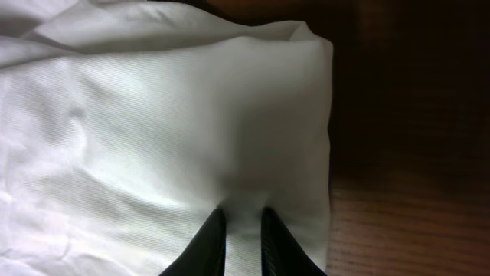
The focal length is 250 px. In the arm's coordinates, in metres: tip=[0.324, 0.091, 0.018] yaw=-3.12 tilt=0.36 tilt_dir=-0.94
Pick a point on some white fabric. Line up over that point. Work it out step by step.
White fabric: pixel (165, 100)
Going straight down, the gripper lands at: (243, 224)
Gap right in the picture ≈ -0.032 m
Gap up in the picture ≈ 0.049 m
Picture right, in the arm's axes = (cos(yaw), sin(yaw)) = (cos(-3.12), sin(-3.12)) = (-1.000, -0.022)
Picture up, in the arm's axes = (-sin(yaw), cos(yaw)) = (0.022, -1.000)
Move = gap right × picture right + gap up × picture up = -0.032 × (-1.000, -0.022) + 0.049 × (0.022, -1.000) = (0.033, -0.048) m
Target = tip + move = (0.324, 0.091) + (0.033, -0.048) = (0.357, 0.043) m
Length of the move = √(0.033² + (-0.048)²) = 0.058 m
Lined up to begin with (within 0.02 m)? 0.058 ≥ 0.02, so no
